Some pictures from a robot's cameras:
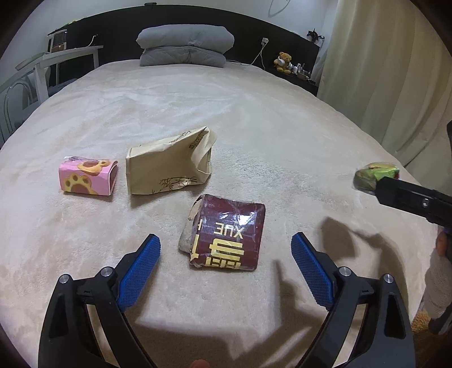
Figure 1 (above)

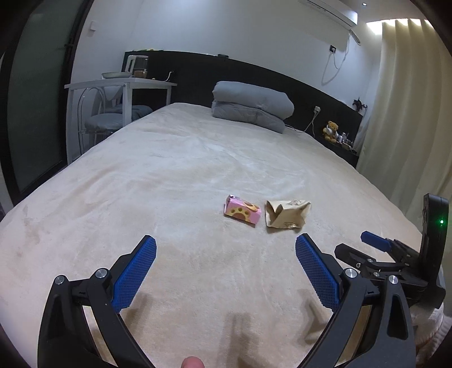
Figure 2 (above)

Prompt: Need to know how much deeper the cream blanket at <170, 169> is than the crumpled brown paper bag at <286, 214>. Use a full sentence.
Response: The depth of the cream blanket at <170, 169> exceeds that of the crumpled brown paper bag at <286, 214> by 4.3 inches.

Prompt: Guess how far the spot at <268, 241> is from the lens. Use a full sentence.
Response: The picture puts the spot at <268, 241> at a depth of 10.7 inches.

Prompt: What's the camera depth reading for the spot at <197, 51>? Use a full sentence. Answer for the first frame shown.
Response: The spot at <197, 51> is at a depth of 35.6 inches.

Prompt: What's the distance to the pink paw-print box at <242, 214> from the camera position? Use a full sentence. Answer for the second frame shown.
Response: The distance from the camera to the pink paw-print box at <242, 214> is 11.5 inches.

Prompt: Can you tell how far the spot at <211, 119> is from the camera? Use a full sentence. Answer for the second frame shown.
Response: Relative to the camera, the spot at <211, 119> sits at a depth of 45.9 inches.

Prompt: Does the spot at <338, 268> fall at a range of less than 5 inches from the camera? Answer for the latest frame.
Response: yep

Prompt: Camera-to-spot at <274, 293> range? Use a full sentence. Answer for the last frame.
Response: The spot at <274, 293> lies at roughly 7.3 inches from the camera.

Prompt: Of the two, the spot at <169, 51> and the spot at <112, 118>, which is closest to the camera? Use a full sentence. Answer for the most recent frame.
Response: The nearer to the camera, of the spot at <169, 51> and the spot at <112, 118>, is the spot at <112, 118>.

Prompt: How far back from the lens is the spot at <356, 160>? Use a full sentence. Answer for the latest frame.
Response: The range from the camera to the spot at <356, 160> is 68.2 inches.

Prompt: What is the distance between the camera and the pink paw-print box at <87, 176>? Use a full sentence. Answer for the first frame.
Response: The camera depth at the pink paw-print box at <87, 176> is 4.8 inches.

